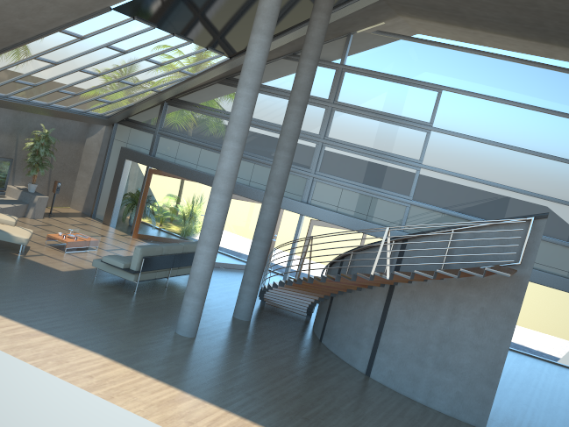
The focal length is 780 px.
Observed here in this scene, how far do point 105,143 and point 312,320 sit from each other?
909 cm

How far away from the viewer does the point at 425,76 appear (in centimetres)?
1831

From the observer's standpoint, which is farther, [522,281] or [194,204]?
[194,204]

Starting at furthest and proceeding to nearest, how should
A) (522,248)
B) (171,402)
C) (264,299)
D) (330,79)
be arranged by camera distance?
(330,79) → (264,299) → (522,248) → (171,402)

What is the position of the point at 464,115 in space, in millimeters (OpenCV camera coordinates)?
(4099, -2254, 18060)

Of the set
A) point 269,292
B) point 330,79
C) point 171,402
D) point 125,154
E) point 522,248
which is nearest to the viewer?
point 171,402

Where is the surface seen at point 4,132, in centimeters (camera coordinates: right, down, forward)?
(-729, -210, 1978)

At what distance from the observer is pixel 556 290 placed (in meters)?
35.7

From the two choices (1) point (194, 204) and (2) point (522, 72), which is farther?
(1) point (194, 204)

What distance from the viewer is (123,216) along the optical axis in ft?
73.6

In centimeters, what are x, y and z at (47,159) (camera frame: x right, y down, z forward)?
(-630, -144, 2029)

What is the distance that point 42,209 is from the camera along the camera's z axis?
66.4 ft

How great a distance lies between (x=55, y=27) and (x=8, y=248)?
191 inches

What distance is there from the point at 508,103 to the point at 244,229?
7.26 meters

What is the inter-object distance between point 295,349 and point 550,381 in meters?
6.46

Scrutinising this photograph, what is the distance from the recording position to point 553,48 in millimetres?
17745

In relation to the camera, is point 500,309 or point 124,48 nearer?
point 500,309

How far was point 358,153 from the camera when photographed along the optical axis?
18816mm

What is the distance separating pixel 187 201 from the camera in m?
21.9

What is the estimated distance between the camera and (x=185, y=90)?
2083 centimetres

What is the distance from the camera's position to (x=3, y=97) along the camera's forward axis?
17677mm

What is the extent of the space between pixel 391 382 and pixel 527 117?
741 centimetres

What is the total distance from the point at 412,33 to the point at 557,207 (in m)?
5.75
